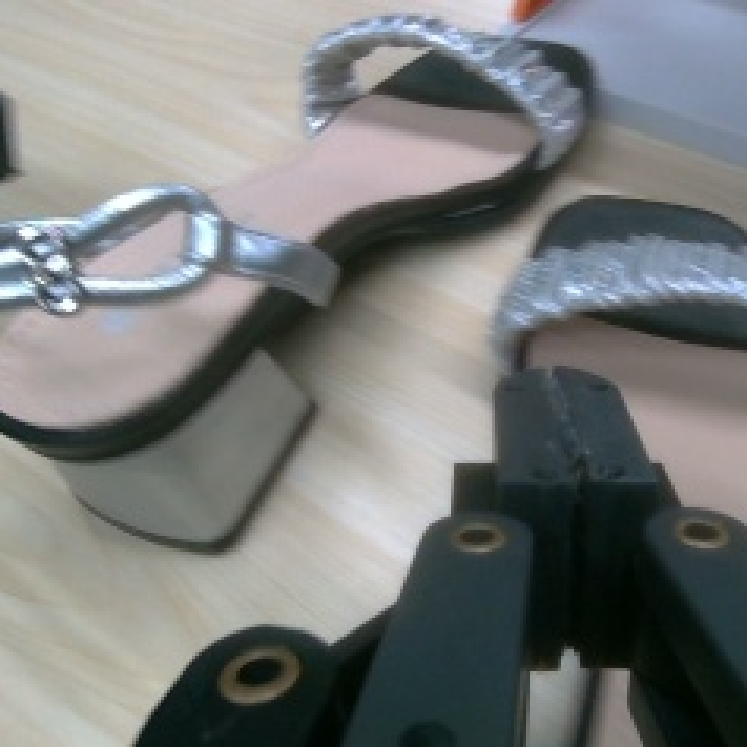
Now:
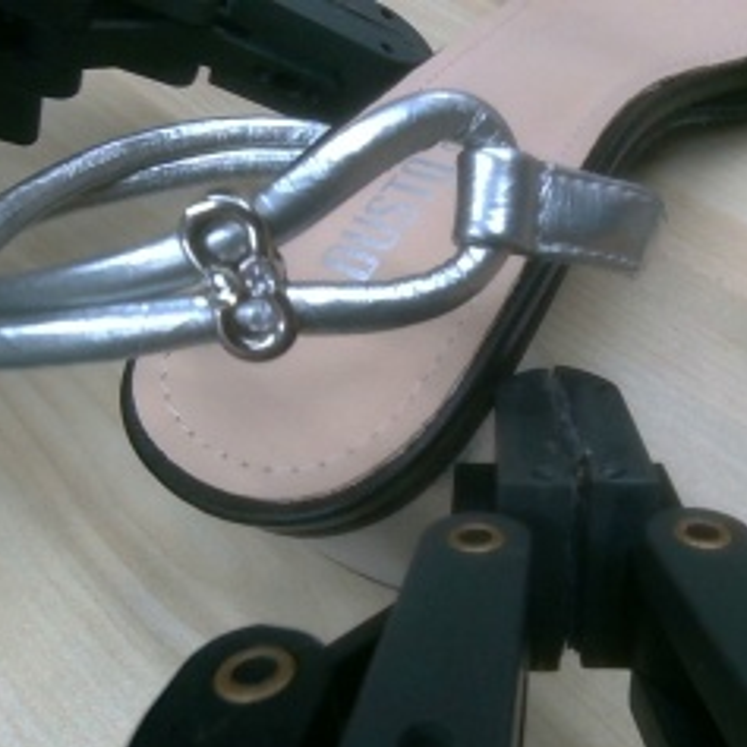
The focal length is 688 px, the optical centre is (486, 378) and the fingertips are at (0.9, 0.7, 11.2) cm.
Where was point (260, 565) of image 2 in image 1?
[68, 540]
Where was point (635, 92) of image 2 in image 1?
[353, 209]
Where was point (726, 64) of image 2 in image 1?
[426, 196]
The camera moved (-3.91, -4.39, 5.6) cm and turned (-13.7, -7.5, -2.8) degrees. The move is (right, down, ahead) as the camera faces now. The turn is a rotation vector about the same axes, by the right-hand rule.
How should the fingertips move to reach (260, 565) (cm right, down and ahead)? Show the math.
Match in image 1: (68, 540)
Lens distortion: small
Without the rotation = (68, 540) rotated by (13.7, 7.5, 2.8) degrees = (188, 351)
Parallax in y = 351 - 565 = -214 px
Pixels from centre = 351 - 378 = -27 px
Depth = (focal length * move down - pixels from centre * move ahead) / parallax = (688 * (-4.39) - (-27) * 5.6) / (-214) = (-3020.32 - (-151.2)) / (-214) = -2869.12 / (-214) = 13.4 cm
Right of the camera = (x - centre x) * depth / focal length = (260 - 486) * 13.4 / 688 = -4.4 cm
Down from the camera = (y - centre y) * depth / focal length = (565 - 378) * 13.4 / 688 = 3.6 cm
Offset = (right, down, depth) - fingertips = (-4.4, 3.6, 13.4) - (0.9, 0.7, 11.2) = (-5.3, 2.9, 2.2) cm
Between the fingers? no
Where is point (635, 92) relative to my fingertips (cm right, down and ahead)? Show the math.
Match in image 1: (353, 209)
Lens distortion: small
Without the rotation = (353, 209) rotated by (13.7, 7.5, 2.8) degrees = (450, 20)
Parallax in x = 450 - 635 = -185 px
Pixels from centre = 450 - 486 = -36 px
Depth = (focal length * move right - pixels from centre * move ahead) / parallax = (688 * (-3.91) - (-36) * 5.6) / (-185) = (-2690.08 - (-201.6)) / (-185) = -2488.48 / (-185) = 13.5 cm
Right of the camera = (x - centre x) * depth / focal length = (635 - 486) * 13.5 / 688 = 2.9 cm
Down from the camera = (y - centre y) * depth / focal length = (92 - 378) * 13.5 / 688 = -5.6 cm
Offset = (right, down, depth) - fingertips = (2.9, -5.6, 13.5) - (0.9, 0.7, 11.2) = (2.0, -6.3, 2.3) cm
Between the fingers? no
